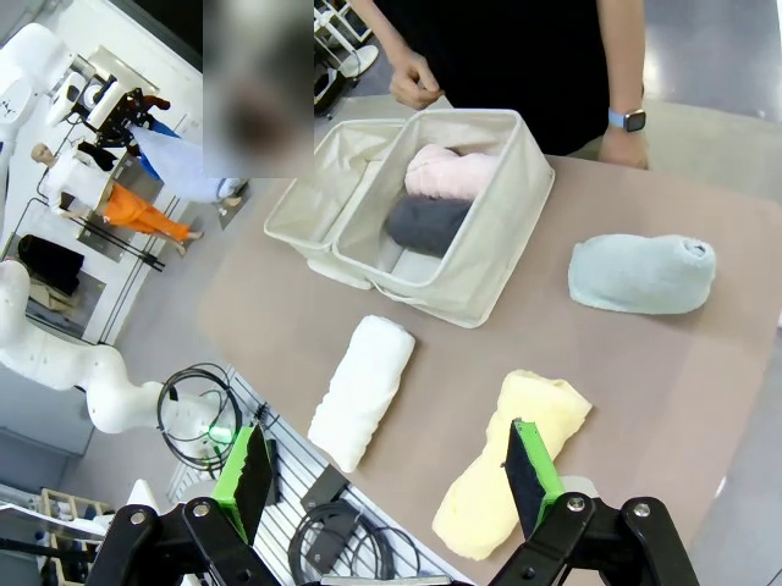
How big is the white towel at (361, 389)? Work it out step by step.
True span ≈ 21.2 cm
Edge pixels: (330, 455), (394, 322)
Apparent span = sqrt((394 - 330)^2 + (455 - 322)^2) = 148 px
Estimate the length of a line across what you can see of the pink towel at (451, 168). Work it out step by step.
True span ≈ 6.6 cm
Edge pixels: (448, 197), (453, 152)
Apparent span = sqrt((453 - 448)^2 + (197 - 152)^2) = 45 px
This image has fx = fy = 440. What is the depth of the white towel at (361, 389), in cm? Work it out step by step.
Depth = focal length * true span / apparent span = 440 * 21.2 / 148 = 63.0 cm
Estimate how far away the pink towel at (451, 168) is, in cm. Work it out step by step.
Depth = focal length * true span / apparent span = 440 * 6.6 / 45 = 64.5 cm
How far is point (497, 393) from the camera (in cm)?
55.8
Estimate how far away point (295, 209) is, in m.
0.844
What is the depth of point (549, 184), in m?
0.622
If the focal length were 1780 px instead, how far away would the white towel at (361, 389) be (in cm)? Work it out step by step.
Depth = focal length * true span / apparent span = 1780 * 21.2 / 148 = 255.0 cm
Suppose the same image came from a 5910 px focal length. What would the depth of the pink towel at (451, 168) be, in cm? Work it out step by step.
Depth = focal length * true span / apparent span = 5910 * 6.6 / 45 = 866.8 cm
